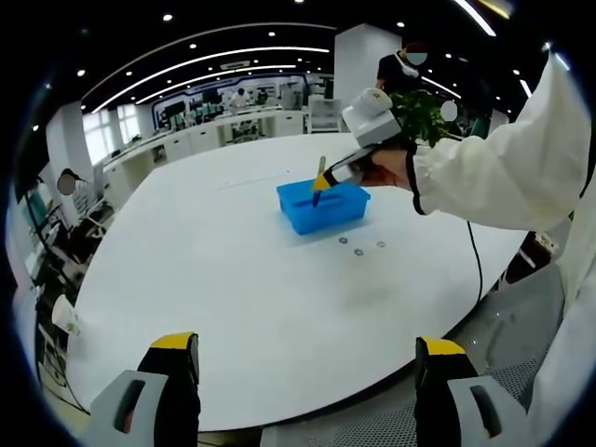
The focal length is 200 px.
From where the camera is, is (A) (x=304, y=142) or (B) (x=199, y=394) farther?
(A) (x=304, y=142)

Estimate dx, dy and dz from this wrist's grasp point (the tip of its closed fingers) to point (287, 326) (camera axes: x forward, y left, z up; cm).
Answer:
(12.3, 3.2, -5.2)

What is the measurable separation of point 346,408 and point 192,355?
0.187 m

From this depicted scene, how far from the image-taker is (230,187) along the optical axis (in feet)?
1.744

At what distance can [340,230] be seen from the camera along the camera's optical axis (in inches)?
15.01

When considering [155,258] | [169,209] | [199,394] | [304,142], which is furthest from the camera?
[304,142]

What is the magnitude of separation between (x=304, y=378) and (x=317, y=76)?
5792 mm

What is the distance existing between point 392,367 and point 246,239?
1.055ft

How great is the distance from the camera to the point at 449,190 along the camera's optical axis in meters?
0.201

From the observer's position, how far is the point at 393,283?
286mm

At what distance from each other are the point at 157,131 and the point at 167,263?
540.2cm

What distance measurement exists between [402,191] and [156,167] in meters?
3.808

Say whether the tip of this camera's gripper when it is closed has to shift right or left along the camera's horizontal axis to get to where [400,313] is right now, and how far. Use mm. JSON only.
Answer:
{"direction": "right", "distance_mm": 127}

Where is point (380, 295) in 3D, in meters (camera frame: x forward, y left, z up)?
(0.271, -0.105, -0.080)

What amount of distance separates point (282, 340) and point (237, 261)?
0.161 m

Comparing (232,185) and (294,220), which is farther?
(232,185)

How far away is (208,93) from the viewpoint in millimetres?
3378

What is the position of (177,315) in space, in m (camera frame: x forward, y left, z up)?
(0.236, 0.201, -0.112)

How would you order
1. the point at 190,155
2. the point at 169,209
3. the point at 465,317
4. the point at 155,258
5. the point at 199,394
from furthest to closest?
the point at 190,155 > the point at 169,209 > the point at 155,258 > the point at 465,317 > the point at 199,394

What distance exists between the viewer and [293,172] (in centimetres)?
59.6

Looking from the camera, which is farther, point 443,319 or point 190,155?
point 190,155

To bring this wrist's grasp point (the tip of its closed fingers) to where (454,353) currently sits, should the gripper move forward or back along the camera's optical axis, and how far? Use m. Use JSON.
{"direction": "back", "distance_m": 0.049}

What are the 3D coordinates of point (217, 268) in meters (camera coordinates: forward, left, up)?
(0.308, 0.156, -0.047)

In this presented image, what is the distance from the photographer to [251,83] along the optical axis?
3.613 meters

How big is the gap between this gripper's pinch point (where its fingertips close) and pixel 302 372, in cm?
12.1

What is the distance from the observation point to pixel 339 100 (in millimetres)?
2238

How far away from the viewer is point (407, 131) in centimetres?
56.1
